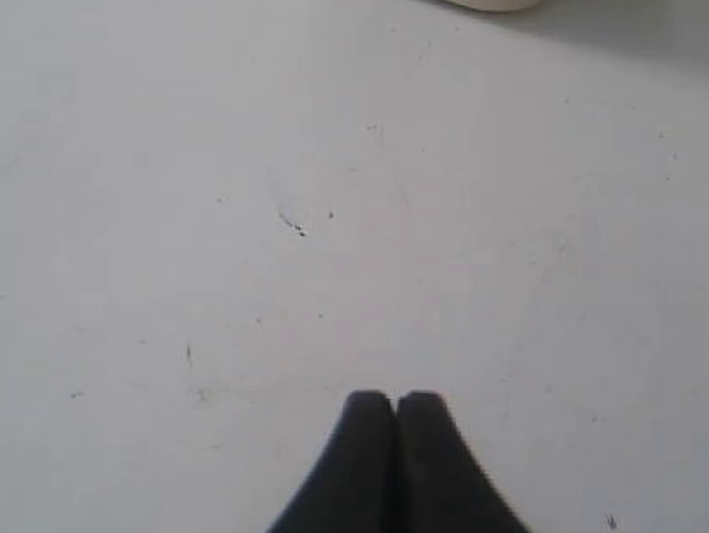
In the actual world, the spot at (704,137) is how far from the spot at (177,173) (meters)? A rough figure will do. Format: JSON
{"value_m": 0.22}

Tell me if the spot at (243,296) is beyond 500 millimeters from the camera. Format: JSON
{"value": false}

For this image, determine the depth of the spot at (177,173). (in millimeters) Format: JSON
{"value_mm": 295}

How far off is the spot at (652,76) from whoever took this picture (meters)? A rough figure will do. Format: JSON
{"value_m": 0.39}

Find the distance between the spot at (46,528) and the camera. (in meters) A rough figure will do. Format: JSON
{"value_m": 0.20}

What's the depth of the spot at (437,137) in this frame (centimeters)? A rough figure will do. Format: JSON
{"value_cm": 34}

